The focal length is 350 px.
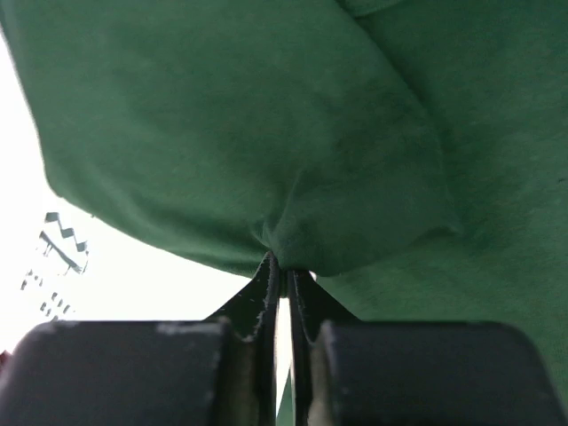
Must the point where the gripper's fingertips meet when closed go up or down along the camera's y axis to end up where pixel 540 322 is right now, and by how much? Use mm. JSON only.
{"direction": "down", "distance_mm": 20}

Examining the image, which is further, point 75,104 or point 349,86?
point 75,104

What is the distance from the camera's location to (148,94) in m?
0.16

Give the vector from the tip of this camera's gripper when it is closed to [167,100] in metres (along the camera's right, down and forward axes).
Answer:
(-0.051, -0.070, 0.003)

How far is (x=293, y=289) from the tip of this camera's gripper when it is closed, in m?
0.05

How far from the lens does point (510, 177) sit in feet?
0.37

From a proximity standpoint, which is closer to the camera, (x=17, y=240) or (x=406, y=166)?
(x=406, y=166)

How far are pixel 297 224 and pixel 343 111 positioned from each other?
4.5cm

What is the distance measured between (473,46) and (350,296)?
10.8cm

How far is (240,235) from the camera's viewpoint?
15.9cm

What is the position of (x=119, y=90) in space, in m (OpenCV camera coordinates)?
(-0.080, -0.060, 0.163)

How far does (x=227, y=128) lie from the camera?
0.473ft

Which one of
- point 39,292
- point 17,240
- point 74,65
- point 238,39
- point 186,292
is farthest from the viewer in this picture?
point 39,292

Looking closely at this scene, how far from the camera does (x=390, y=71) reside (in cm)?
11.1

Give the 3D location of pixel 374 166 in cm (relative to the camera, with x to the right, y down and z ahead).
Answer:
(3.1, -1.8, 12.5)

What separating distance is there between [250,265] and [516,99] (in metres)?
0.12

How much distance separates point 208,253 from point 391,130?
0.10 m

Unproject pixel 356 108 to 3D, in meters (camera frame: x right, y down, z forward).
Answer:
(0.024, -0.038, 0.120)

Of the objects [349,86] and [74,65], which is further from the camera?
[74,65]

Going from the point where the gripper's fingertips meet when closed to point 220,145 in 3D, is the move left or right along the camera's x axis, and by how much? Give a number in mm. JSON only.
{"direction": "left", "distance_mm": 27}

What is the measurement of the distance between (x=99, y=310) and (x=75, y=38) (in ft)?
0.69

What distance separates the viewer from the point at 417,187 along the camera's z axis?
0.12 metres

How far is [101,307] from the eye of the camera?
28.2 cm

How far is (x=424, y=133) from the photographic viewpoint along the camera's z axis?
116mm

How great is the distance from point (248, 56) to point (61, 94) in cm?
11.9

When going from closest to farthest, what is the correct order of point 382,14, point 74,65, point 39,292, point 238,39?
point 382,14, point 238,39, point 74,65, point 39,292

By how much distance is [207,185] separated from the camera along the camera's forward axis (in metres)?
0.15
